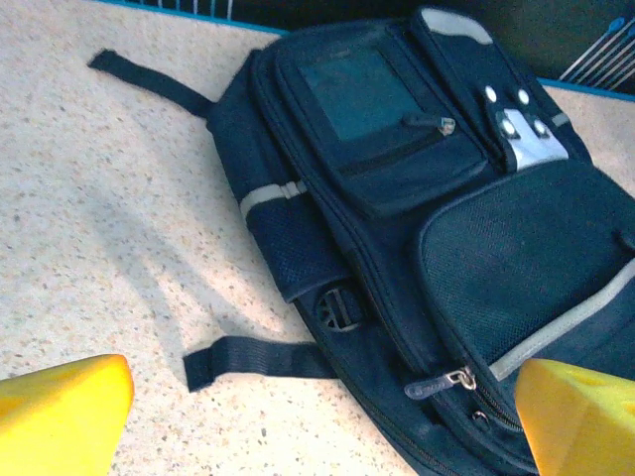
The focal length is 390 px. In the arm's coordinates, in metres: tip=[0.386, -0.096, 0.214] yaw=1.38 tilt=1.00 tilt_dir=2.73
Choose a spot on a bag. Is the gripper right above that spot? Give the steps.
Bag: pixel (431, 212)
Where the gripper would land: (231, 418)
Error right in the picture: about 0.108 m
Error up in the picture: about 0.124 m
Picture right, in the arm's axes = (cos(yaw), sin(yaw)) = (cos(1.38), sin(1.38)) = (0.190, 0.982)
Picture up, in the arm's axes = (-sin(yaw), cos(yaw)) = (-0.982, 0.190)
Move = error right * picture right + error up * picture up = 0.108 * (0.190, 0.982) + 0.124 * (-0.982, 0.190) = (-0.101, 0.130) m
Goal = tip + move = (0.386, -0.096) + (-0.101, 0.130) = (0.285, 0.034) m
Length of the move = sqrt((-0.101)^2 + 0.130^2) = 0.165 m
Lined up (within 0.02 m)? 0.165 >= 0.02, so no
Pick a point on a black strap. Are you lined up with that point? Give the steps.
Black strap: pixel (106, 61)
Where the gripper would land: (231, 418)
Error right in the picture: about -0.148 m
Error up in the picture: about 0.293 m
Picture right, in the arm's axes = (cos(yaw), sin(yaw)) = (cos(1.38), sin(1.38)) = (0.190, 0.982)
Picture up, in the arm's axes = (-sin(yaw), cos(yaw)) = (-0.982, 0.190)
Move = error right * picture right + error up * picture up = -0.148 * (0.190, 0.982) + 0.293 * (-0.982, 0.190) = (-0.316, -0.090) m
Goal = tip + move = (0.386, -0.096) + (-0.316, -0.090) = (0.070, -0.186) m
Length of the move = sqrt((-0.316)^2 + (-0.090)^2) = 0.329 m
Lined up (within 0.02 m)? 0.329 >= 0.02, so no
